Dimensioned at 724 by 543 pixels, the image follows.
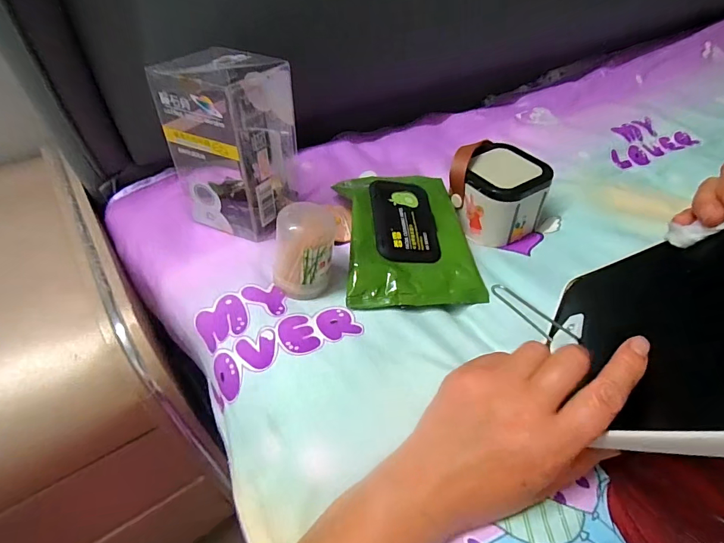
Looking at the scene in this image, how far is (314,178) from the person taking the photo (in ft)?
1.53

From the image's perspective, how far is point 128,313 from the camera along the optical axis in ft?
1.10

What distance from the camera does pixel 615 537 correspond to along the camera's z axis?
22.0 centimetres

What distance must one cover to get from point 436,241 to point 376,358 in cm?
12.9

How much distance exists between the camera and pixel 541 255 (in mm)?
397

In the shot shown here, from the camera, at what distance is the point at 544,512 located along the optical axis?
227 mm

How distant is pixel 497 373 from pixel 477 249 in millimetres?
204

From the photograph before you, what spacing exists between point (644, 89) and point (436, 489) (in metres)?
0.79

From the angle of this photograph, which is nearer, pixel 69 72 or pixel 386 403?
pixel 386 403

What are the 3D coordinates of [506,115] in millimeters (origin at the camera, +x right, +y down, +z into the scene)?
(201, -216, 554)

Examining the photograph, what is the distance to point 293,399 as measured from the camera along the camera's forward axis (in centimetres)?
29.5

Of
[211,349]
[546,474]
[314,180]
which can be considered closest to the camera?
[546,474]

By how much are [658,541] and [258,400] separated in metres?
0.26

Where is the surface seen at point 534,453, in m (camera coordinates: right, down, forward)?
(0.088, 0.093, 0.203)

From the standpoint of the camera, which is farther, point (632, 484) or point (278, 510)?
point (278, 510)

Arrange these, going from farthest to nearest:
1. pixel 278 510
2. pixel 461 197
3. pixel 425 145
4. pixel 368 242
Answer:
pixel 425 145, pixel 461 197, pixel 368 242, pixel 278 510

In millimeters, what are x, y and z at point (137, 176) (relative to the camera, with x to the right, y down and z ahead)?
(-229, -98, 452)

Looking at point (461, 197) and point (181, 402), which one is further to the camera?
point (461, 197)

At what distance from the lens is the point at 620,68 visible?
73.0cm

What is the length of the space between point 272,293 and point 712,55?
1026 millimetres

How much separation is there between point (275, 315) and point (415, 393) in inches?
4.83

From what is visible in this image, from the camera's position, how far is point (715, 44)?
81.6 cm

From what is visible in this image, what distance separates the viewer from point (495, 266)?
1.288 ft
